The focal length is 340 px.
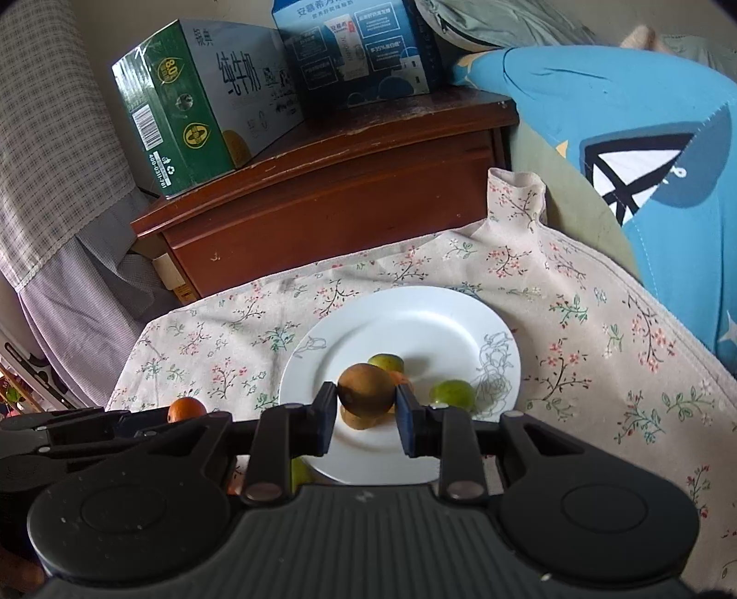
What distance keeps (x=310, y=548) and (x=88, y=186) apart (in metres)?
0.713

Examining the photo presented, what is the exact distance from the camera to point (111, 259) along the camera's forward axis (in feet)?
1.644

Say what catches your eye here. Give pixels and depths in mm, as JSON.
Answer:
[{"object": "brown kiwi-like fruit", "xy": [366, 388], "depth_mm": 137}, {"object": "white plate", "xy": [369, 452], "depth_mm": 234}]

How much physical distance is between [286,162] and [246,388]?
0.237 meters

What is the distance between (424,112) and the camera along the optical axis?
309mm

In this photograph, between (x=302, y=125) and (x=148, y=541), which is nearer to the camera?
(x=148, y=541)

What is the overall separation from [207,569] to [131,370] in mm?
485

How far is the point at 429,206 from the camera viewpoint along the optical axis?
0.389 m

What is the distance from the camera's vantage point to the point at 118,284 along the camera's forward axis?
1.725 ft

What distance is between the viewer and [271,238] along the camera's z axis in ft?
1.345

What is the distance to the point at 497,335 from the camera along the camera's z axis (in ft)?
0.892

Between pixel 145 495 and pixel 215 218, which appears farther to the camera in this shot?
pixel 215 218

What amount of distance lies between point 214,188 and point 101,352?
485mm

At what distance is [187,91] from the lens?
273 mm

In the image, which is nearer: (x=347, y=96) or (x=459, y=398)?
(x=459, y=398)

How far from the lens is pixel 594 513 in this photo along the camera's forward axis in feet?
0.140

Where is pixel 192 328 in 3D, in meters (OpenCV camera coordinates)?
(-0.241, 0.026, 0.439)

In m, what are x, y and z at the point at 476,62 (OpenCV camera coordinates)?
(0.150, -0.331, 0.353)
